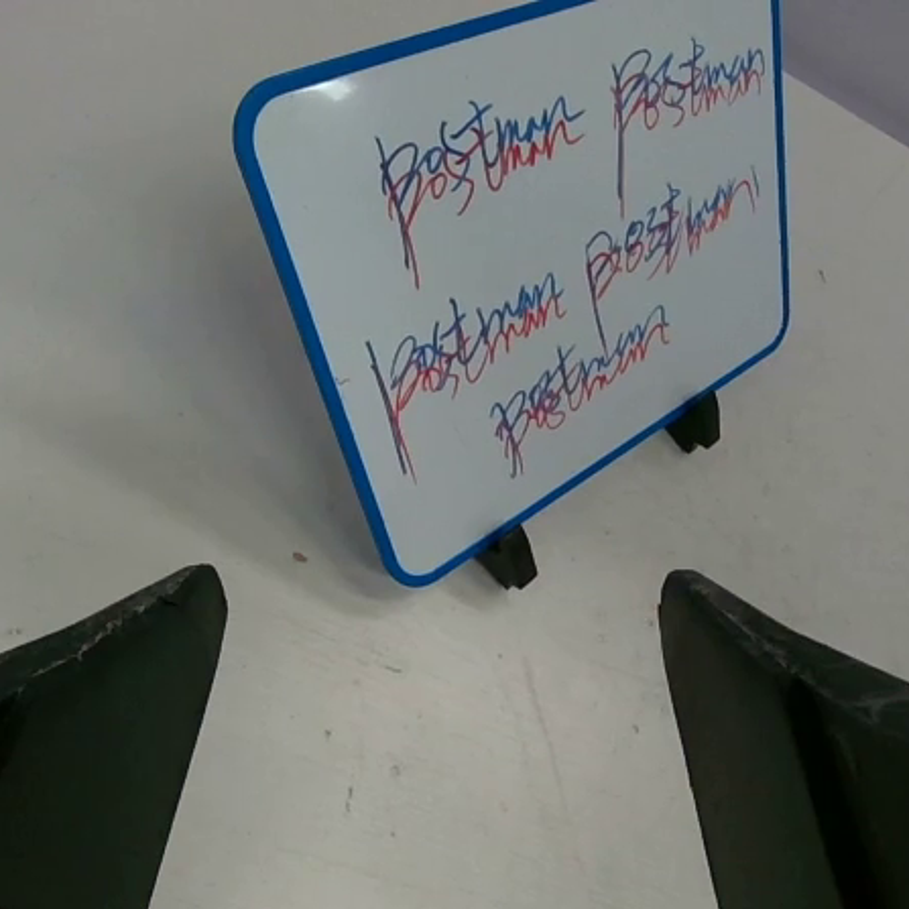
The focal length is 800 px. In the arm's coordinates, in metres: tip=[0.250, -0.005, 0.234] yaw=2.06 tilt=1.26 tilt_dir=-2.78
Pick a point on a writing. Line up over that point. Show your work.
Writing: at (474, 157)
Going straight down, the gripper lands at: (272, 699)
Error right in the picture: about 0.043 m
Error up in the picture: about 0.195 m
Picture right, in the arm's axes = (cos(yaw), sin(yaw)) = (cos(2.06), sin(2.06)) = (-0.470, 0.883)
Picture up, in the arm's axes = (-sin(yaw), cos(yaw)) = (-0.883, -0.470)
Move = error right * picture right + error up * picture up = 0.043 * (-0.470, 0.883) + 0.195 * (-0.883, -0.470) = (-0.192, -0.054) m
Target = tip + move = (0.250, -0.005) + (-0.192, -0.054) = (0.058, -0.059) m
Length of the move = sqrt((-0.192)^2 + (-0.054)^2) = 0.199 m
Lined up already (within 0.02 m)? 0.199 >= 0.02, so no
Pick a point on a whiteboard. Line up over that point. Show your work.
Whiteboard: at (519, 208)
Going straight down, the gripper lands at: (272, 699)
Error right in the picture: about 0.068 m
Error up in the picture: about 0.190 m
Picture right, in the arm's axes = (cos(yaw), sin(yaw)) = (cos(2.06), sin(2.06)) = (-0.470, 0.883)
Picture up, in the arm's axes = (-sin(yaw), cos(yaw)) = (-0.883, -0.470)
Move = error right * picture right + error up * picture up = 0.068 * (-0.470, 0.883) + 0.190 * (-0.883, -0.470) = (-0.200, -0.029) m
Target = tip + move = (0.250, -0.005) + (-0.200, -0.029) = (0.050, -0.034) m
Length of the move = sqrt((-0.200)^2 + (-0.029)^2) = 0.202 m
Lined up already (within 0.02 m)? 0.202 >= 0.02, so no
